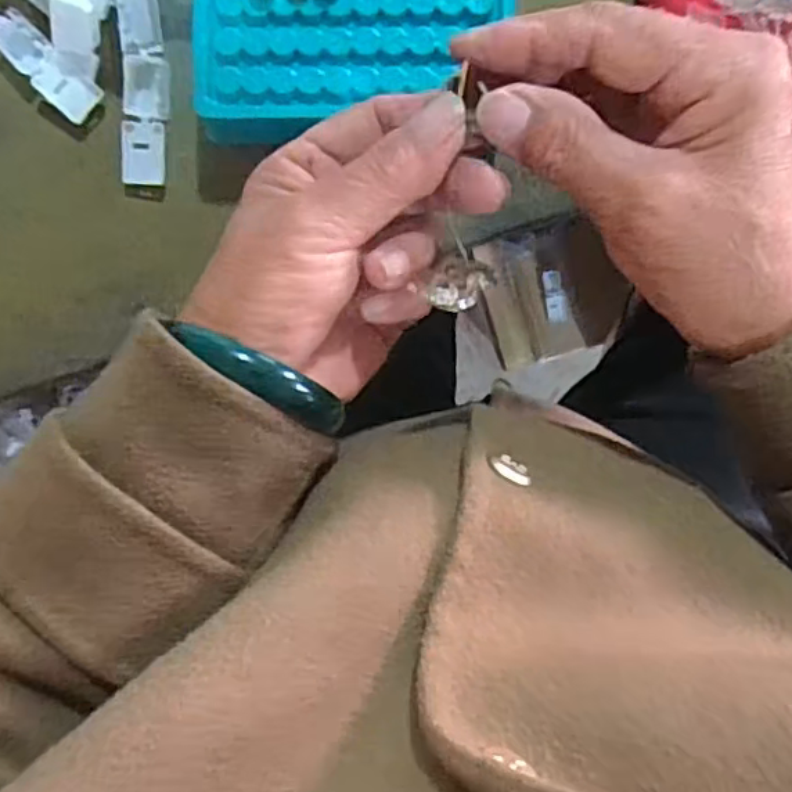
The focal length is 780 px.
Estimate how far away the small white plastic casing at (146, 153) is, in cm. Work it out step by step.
Edge pixels: (142, 120), (142, 189)
Actual size ≈ 3.1 cm
Apparent size = 189 − 120 = 69 px
Depth = focal length × actual size ÷ apparent size = 780 × 3.1 ÷ 69 = 35.0 cm
